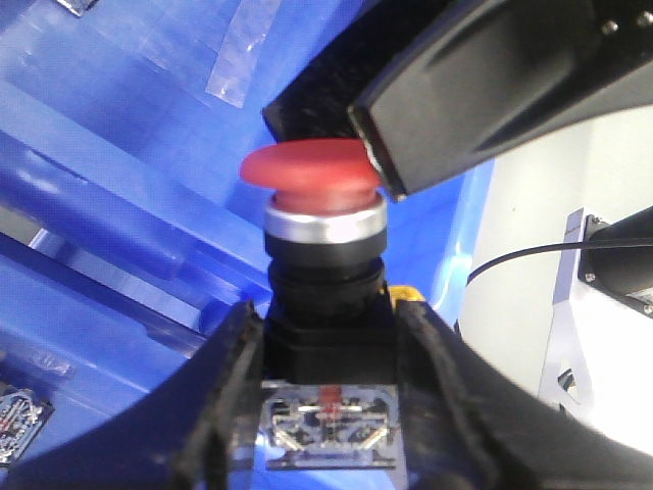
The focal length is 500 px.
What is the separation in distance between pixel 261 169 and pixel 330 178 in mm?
14

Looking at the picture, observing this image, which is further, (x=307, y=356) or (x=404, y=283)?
(x=404, y=283)

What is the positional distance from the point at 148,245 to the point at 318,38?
32.7cm

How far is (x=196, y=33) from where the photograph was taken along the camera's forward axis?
0.396 metres

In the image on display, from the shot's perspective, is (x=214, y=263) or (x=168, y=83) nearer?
(x=214, y=263)

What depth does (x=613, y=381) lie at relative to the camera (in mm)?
496

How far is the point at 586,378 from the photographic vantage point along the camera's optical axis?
0.498m

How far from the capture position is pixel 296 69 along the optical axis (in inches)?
17.07

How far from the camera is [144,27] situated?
37.5 centimetres

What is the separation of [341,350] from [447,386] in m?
0.033

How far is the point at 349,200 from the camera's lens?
10.1cm

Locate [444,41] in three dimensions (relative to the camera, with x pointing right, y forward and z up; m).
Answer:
(0.022, 0.094, 0.034)

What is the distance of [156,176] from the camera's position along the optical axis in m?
0.176

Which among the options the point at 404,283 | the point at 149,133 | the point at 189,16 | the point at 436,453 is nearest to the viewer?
the point at 436,453

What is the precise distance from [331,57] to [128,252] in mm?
125

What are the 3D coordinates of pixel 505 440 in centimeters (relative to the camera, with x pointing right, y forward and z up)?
(2.3, 6.4, -2.8)

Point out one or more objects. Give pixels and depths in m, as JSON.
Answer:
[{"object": "red button", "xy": [303, 172], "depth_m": 0.096}]

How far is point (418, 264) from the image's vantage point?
241 mm
